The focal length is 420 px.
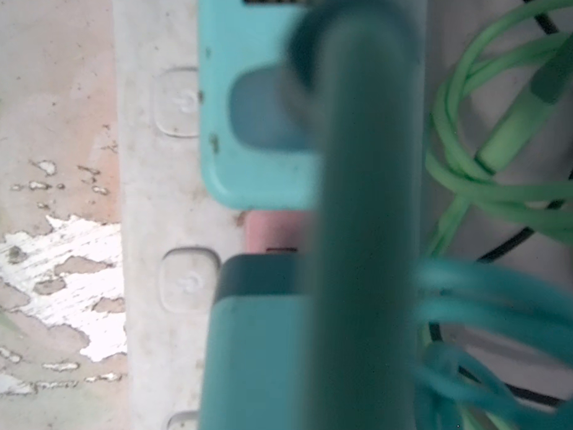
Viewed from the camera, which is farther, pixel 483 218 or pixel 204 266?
pixel 483 218

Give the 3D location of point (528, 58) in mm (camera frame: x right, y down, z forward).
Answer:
(74, -45, 129)

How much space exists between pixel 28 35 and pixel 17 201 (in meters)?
0.050

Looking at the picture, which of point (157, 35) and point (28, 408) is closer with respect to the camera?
point (157, 35)

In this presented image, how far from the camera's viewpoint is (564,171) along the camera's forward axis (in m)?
0.136

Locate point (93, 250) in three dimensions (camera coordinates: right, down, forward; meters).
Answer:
(-0.064, 0.011, 0.138)

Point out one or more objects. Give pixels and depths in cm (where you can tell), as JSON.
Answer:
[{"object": "plugged teal charger", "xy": [269, 103]}, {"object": "power strip", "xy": [167, 136], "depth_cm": 10.2}, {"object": "teal plug block", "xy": [263, 425], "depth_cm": 6.1}, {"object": "blurred teal cable", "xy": [367, 201]}]

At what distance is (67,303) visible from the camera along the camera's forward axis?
14.0 cm

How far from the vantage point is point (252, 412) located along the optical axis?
0.062m

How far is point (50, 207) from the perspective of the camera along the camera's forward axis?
136 millimetres

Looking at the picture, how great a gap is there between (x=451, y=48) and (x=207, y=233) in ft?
0.303

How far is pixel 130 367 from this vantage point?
0.111m

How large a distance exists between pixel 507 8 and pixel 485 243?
0.069m

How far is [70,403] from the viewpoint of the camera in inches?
5.71

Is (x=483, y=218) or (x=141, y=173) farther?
(x=483, y=218)

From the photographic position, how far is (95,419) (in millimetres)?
146

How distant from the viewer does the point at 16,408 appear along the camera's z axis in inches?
5.72

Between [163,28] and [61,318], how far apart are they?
3.85 inches
